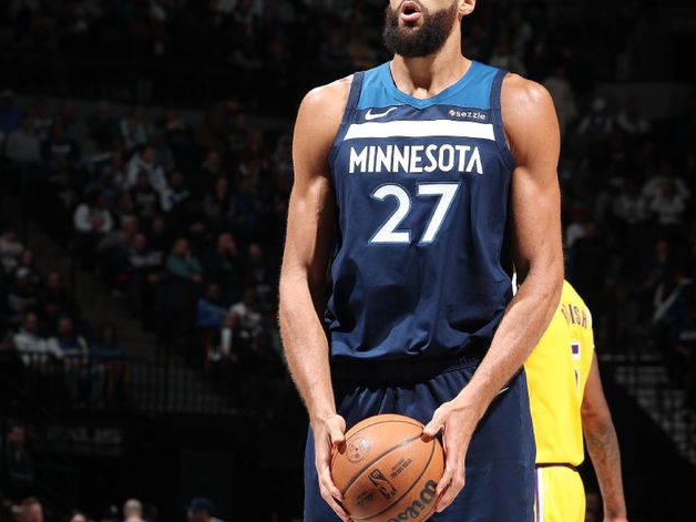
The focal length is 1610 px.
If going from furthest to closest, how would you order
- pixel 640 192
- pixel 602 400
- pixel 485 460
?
pixel 640 192 → pixel 602 400 → pixel 485 460

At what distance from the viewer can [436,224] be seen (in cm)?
433

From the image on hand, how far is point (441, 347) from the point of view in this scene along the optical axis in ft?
14.1

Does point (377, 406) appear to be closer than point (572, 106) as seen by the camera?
Yes

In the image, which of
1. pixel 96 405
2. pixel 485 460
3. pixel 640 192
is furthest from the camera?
pixel 640 192

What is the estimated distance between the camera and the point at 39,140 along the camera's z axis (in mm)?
21587

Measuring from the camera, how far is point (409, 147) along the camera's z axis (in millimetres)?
4373

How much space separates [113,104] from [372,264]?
64.4 ft

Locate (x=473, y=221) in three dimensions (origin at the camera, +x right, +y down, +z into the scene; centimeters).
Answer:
(34, -11, 435)

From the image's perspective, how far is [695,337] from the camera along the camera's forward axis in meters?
20.0

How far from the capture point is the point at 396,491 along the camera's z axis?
4.04 metres

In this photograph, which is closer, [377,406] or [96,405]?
[377,406]

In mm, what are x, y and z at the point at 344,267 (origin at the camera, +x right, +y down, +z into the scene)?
(-11, 18, 4416)

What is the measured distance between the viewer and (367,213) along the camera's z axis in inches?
173

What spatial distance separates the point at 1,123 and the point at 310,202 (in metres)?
17.8

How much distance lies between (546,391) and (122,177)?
1518 centimetres

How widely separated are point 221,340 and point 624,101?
31.4ft

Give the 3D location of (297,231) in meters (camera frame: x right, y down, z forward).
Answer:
(-0.14, -0.09, 4.56)

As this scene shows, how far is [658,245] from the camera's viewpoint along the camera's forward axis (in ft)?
70.0

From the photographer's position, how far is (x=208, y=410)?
1916 cm

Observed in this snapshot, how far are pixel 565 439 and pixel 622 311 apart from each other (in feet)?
45.0

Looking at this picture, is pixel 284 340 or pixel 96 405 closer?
pixel 284 340

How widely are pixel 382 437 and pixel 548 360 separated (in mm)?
2748
